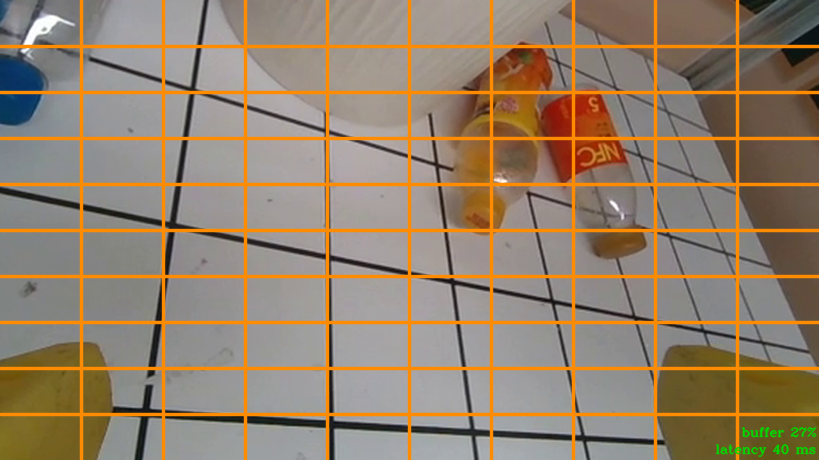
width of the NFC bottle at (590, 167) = 0.058 metres
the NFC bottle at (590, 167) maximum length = 0.153 metres
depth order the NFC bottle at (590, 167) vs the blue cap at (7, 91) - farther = the NFC bottle
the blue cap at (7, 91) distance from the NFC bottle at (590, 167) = 0.442 metres
